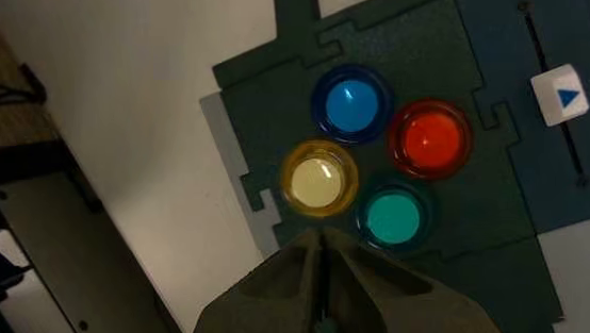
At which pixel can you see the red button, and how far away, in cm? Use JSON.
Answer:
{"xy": [431, 139], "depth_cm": 17.6}

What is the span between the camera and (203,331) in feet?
0.215

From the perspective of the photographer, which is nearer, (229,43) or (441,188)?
(441,188)

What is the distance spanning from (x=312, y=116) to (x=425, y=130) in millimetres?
46

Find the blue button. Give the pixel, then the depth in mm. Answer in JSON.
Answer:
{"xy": [351, 106], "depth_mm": 181}

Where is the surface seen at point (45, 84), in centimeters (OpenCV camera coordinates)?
(-17.5, -5.7, 31.5)

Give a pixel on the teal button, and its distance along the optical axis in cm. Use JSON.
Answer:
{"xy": [393, 217], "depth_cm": 18.3}

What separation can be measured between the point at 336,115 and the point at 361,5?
46 mm

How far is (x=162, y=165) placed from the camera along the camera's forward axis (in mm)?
304

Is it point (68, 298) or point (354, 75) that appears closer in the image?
point (354, 75)

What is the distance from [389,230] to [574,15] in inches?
4.21

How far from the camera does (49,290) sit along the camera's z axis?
16.90 inches

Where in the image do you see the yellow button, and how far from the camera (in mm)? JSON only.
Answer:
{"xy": [317, 182], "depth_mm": 190}

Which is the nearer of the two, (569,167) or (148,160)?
(569,167)

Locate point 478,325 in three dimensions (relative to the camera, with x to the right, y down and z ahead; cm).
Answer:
(2.6, 2.3, 6.5)

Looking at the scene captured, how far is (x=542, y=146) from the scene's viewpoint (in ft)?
0.575

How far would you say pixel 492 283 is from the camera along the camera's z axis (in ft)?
0.607

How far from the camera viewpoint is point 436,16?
17.7 cm

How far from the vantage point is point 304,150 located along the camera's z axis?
193 mm

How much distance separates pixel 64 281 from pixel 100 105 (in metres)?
0.230

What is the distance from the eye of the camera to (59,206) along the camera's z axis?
0.494 meters
